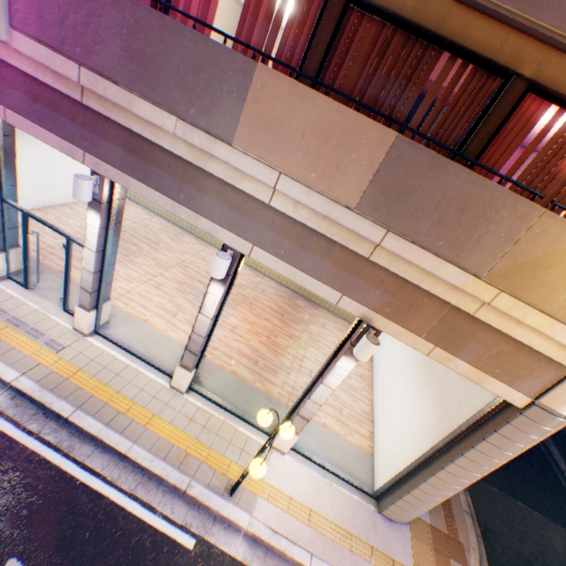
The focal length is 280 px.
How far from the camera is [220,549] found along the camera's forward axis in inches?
204

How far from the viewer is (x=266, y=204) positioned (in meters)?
4.57

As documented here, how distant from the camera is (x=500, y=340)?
173 inches

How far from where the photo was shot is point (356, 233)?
4160 mm

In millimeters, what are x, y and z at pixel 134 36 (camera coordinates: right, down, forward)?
(-2060, -3425, 3936)

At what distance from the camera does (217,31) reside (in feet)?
12.1

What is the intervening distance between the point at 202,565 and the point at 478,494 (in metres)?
8.38

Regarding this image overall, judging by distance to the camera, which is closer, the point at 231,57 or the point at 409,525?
the point at 231,57

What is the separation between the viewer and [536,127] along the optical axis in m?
6.73

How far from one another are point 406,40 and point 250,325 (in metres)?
8.47

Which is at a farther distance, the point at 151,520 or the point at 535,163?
the point at 151,520

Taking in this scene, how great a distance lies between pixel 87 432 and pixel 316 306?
9.58 metres

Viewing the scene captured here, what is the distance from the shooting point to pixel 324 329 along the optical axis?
1202cm

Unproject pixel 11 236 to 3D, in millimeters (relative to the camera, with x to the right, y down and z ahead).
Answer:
(-6899, -1178, 7180)

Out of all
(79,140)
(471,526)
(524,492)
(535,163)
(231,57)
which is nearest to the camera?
(231,57)

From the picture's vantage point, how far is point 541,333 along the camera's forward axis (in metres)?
4.00

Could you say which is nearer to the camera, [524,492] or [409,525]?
[409,525]

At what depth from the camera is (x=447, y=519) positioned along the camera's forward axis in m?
7.31

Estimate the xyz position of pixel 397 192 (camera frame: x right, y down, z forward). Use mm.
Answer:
(1537, -1216, 3797)

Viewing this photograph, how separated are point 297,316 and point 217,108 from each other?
9004mm

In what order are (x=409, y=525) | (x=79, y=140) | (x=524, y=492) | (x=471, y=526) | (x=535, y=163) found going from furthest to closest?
(x=524, y=492), (x=471, y=526), (x=409, y=525), (x=79, y=140), (x=535, y=163)

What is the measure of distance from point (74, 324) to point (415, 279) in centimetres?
810

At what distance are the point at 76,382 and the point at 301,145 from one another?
22.0ft
